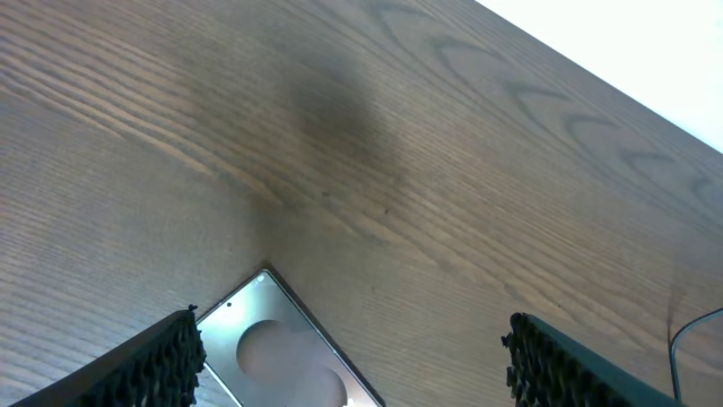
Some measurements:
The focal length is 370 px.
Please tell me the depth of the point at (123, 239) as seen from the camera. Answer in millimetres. 278 mm
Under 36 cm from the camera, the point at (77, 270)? yep
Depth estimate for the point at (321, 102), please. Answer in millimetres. 363 mm
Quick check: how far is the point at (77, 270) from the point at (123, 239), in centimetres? 3.6 cm
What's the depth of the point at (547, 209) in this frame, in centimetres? 43.1 cm
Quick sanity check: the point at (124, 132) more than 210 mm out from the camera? yep
